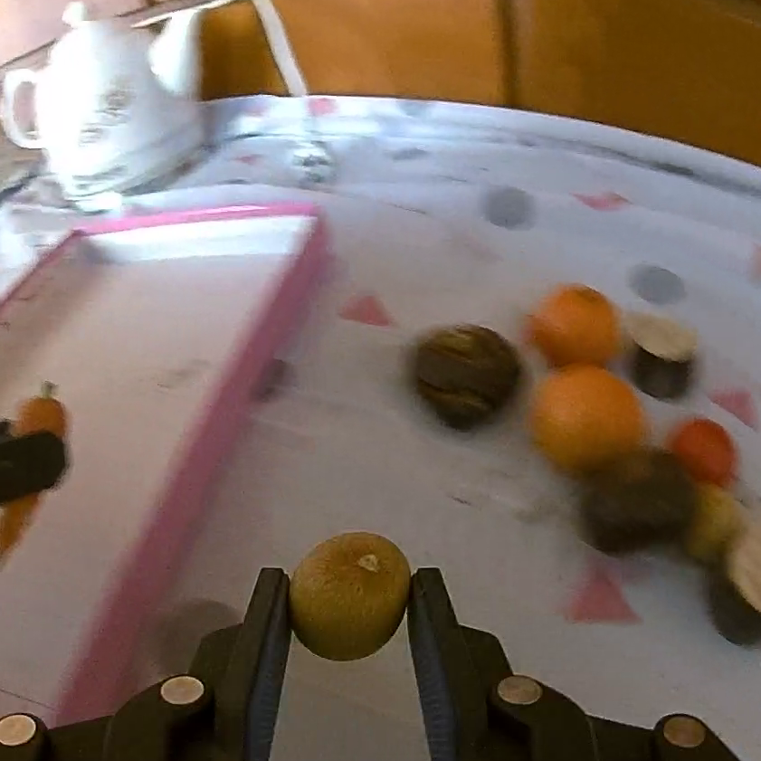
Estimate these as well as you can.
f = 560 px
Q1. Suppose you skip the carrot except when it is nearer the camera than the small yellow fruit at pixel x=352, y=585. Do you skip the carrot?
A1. yes

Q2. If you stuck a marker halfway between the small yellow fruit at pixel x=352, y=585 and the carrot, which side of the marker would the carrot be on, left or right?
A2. left

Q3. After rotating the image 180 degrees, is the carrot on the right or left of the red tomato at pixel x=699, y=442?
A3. right

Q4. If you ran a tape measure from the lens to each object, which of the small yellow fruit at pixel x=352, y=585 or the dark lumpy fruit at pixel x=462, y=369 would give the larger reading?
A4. the dark lumpy fruit

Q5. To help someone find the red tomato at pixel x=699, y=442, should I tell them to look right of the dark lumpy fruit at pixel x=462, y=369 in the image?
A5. yes

